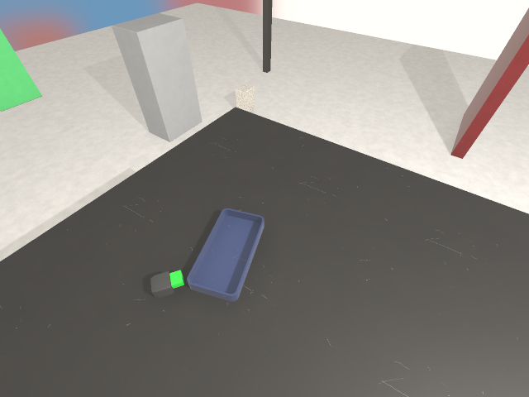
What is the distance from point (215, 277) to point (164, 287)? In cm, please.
6

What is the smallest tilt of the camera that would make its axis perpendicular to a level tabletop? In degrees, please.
43

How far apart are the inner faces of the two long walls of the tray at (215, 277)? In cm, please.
6

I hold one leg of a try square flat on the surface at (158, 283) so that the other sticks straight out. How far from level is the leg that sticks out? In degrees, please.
87

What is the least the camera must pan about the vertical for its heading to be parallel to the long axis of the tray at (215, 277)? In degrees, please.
16

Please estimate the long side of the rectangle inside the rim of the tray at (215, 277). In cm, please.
13

